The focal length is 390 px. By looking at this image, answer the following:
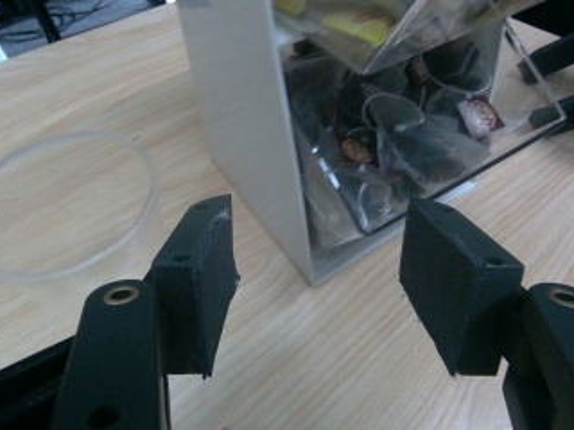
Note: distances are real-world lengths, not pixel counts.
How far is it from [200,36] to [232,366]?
0.538ft

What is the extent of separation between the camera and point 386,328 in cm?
20.3

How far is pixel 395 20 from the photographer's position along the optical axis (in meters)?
0.126

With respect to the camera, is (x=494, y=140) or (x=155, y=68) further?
(x=155, y=68)

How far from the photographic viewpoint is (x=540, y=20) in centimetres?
43.5

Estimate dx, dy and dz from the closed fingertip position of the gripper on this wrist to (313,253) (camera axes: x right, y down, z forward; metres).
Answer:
(0.005, 0.013, 0.091)

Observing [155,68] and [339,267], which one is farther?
[155,68]

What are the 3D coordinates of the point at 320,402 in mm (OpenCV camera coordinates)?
(16, 88, 181)

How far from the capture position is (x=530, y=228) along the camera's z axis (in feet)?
0.791

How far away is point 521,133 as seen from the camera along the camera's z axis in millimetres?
189

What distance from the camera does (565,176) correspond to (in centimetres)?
26.7

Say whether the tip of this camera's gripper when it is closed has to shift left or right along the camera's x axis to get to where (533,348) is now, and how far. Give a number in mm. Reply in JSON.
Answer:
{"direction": "right", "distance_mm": 34}

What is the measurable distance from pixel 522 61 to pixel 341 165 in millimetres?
116

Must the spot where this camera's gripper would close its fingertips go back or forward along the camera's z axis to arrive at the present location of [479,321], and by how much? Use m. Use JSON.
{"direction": "back", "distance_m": 0.037}

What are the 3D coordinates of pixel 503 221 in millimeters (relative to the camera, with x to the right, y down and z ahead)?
(136, 4, 245)

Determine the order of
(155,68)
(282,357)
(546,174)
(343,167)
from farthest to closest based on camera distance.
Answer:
(155,68) → (546,174) → (282,357) → (343,167)

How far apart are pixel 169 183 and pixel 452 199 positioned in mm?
191

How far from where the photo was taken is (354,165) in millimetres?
171

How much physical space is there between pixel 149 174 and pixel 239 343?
0.100 m

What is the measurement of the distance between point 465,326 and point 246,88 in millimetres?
133

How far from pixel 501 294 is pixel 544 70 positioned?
0.338 meters

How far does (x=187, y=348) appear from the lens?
0.079 metres

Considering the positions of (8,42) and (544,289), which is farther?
(8,42)

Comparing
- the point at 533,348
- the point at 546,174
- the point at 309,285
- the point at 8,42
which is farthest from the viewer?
the point at 8,42

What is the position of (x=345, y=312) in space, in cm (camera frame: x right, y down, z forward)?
(3.1, 5.2, 20.8)

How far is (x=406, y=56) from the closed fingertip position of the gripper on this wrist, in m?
0.065

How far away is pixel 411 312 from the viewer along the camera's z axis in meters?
0.208
